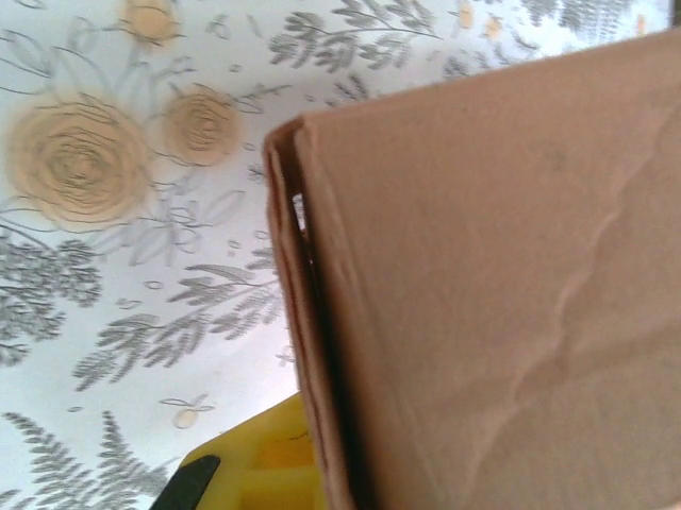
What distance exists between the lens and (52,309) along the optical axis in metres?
0.134

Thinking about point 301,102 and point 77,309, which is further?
point 301,102

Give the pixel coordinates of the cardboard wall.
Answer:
[490,276]

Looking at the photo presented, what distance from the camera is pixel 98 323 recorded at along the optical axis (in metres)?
0.143

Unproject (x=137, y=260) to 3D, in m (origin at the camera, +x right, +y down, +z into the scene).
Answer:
(-0.074, 0.002, 0.148)

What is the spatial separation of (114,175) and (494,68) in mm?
235

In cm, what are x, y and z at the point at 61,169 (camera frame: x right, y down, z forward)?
(-9.0, -2.7, 13.0)

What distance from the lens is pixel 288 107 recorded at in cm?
17.8

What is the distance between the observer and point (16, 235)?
4.94 inches

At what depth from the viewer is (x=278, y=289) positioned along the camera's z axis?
7.36 inches

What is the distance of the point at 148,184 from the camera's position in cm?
14.7

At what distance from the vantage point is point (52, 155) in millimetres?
128

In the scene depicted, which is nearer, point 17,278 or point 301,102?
point 17,278

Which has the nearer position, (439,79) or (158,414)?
(158,414)

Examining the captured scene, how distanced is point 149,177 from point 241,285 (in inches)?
2.19

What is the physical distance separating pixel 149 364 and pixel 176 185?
69 millimetres

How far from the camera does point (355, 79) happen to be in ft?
0.650
